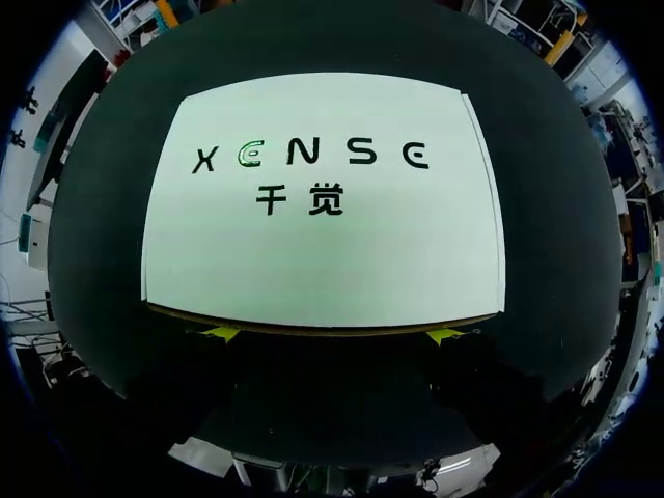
Of pixel 370,73 and pixel 183,154, the one farther from the camera is pixel 370,73.
The estimated depth of pixel 347,413 from the camera is 113 millimetres.
Of pixel 355,307 and pixel 199,88, nearest the camera position is pixel 355,307.
Looking through the camera, pixel 382,223 is about 83 millimetres away.
The picture puts pixel 232,176 at a depth of 86 millimetres.
The vector from pixel 347,413 to pixel 183,154 has a length of 185 millimetres.
Straight-line distance, pixel 232,176 to pixel 382,223: 67 millimetres.
